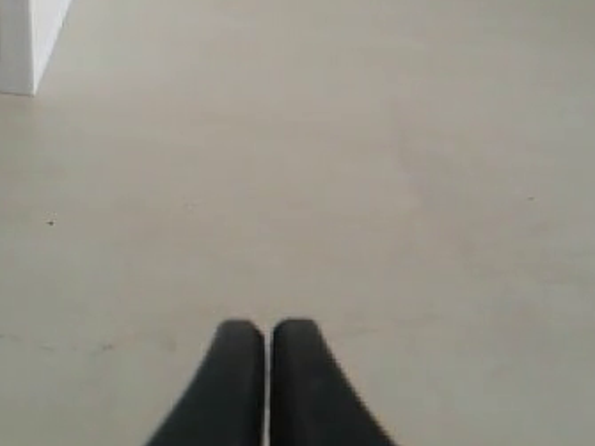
Operator: Which of the spot at pixel x=244, y=285 and the spot at pixel x=45, y=137 is at the front, depth-wise? Tell me briefly.
Robot: The spot at pixel x=244, y=285.
Operator: Which of the spot at pixel x=157, y=205 and the spot at pixel x=334, y=352 is at the front, depth-wise? Tell me briefly.
Robot: The spot at pixel x=334, y=352.
Operator: Which of the spot at pixel x=290, y=404 and the spot at pixel x=404, y=434 is at the front, depth-wise? Tell me briefly.
Robot: The spot at pixel x=290, y=404.
Operator: Along the viewing direction, how far away is the spot at pixel x=341, y=434, in metres? Tell me briefly.
Robot: Close to 0.089 m.
Operator: How far is it from the spot at pixel x=290, y=404 over to the spot at pixel x=157, y=205, in metres? Tell me briefly.
Robot: Looks like 0.268 m.
Operator: Between the spot at pixel x=341, y=434 and the spot at pixel x=404, y=434, what's the distance, in metres? Tell me briefly.
Robot: Best guess: 0.197 m.
Operator: I'd like to know the distance between the spot at pixel x=244, y=285 and the spot at pixel x=45, y=137. [metres] Answer in a sentence.
Robot: I'd say 0.127 m.
